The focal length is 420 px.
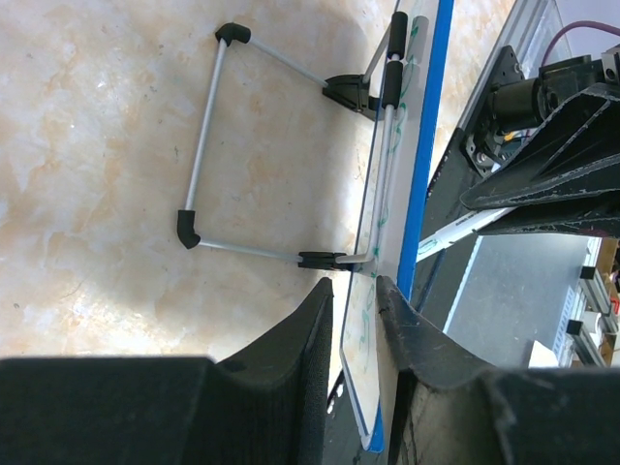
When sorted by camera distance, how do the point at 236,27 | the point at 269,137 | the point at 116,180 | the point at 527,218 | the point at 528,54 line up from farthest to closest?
the point at 528,54
the point at 269,137
the point at 236,27
the point at 116,180
the point at 527,218

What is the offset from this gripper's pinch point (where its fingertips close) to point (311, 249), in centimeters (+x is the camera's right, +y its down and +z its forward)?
(-1.4, -0.5, 20.8)

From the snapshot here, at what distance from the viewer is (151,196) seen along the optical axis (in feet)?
0.89

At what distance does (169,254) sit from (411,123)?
18.5cm

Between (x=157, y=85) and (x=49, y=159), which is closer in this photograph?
(x=49, y=159)

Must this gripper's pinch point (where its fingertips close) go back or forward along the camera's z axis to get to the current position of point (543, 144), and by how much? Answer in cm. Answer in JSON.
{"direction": "forward", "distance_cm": 5.2}

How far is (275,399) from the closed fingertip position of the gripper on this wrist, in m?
0.09

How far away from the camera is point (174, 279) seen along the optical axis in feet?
0.93

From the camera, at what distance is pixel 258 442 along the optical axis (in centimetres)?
5.6

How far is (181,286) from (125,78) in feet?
0.43

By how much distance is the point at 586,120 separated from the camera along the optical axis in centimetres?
18.9

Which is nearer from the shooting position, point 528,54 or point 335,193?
point 335,193

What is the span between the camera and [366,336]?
19.0 centimetres

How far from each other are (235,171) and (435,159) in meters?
0.26

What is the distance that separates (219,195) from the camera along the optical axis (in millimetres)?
302

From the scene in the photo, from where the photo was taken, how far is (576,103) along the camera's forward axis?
0.630ft

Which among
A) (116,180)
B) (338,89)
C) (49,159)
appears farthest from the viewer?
(338,89)

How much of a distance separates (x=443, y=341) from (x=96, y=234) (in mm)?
225

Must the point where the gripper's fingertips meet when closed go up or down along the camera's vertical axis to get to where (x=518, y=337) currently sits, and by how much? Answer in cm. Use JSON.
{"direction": "down", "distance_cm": 14.4}

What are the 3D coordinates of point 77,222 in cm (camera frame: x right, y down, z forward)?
(-12.9, -0.6, 24.8)

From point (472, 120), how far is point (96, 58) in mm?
414

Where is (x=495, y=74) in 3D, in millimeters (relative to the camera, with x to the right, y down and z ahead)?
(247, -211, 533)

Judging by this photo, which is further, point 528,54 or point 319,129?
point 528,54

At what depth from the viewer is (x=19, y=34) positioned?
0.751 feet

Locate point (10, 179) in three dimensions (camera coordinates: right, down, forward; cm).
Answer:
(-15.2, -2.7, 22.8)

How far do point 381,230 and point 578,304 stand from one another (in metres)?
0.81

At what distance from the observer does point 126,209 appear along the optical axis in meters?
0.26
